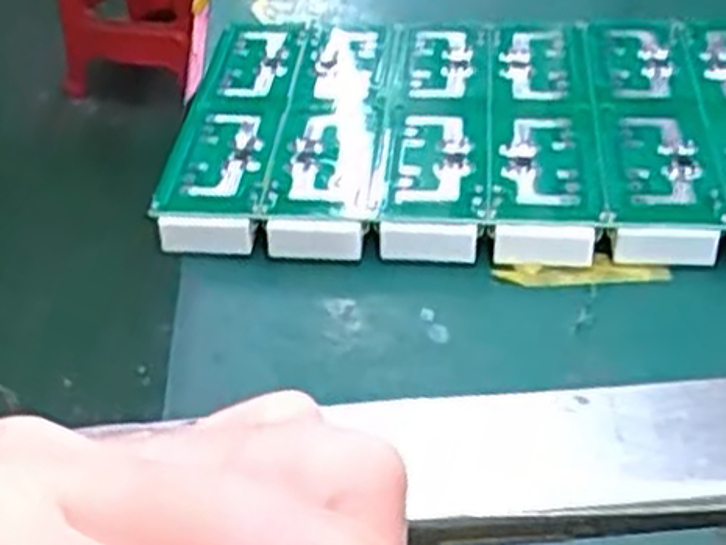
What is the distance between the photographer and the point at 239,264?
0.27 metres

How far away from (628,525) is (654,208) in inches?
3.35

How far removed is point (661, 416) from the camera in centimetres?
22.4

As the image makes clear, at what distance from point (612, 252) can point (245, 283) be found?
0.09 m

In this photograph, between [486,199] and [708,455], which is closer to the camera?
[708,455]

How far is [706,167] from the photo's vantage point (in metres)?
0.28

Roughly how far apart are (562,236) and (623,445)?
0.06 m

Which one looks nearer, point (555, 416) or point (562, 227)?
point (555, 416)

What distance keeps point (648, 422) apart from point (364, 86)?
0.14 metres

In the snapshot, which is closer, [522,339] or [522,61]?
[522,339]

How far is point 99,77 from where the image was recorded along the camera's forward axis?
224.3 cm

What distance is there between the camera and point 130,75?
2173mm

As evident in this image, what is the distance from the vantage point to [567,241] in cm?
26.1

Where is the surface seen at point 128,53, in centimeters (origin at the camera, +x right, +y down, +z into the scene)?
(-45.8, -42.8, 218.3)

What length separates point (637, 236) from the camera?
0.26 metres

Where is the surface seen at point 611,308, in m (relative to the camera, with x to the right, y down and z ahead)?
(0.055, 0.008, 0.256)

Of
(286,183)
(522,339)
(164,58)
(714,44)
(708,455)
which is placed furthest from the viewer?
(164,58)

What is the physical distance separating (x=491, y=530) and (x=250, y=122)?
0.14m

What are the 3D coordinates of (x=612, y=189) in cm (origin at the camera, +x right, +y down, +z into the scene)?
(5.9, -2.0, 27.2)

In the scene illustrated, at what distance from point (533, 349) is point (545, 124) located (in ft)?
0.24

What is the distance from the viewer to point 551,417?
0.737 feet

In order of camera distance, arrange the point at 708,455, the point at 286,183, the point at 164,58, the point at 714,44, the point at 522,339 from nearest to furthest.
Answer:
the point at 708,455, the point at 522,339, the point at 286,183, the point at 714,44, the point at 164,58

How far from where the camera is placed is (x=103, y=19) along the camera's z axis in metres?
2.29
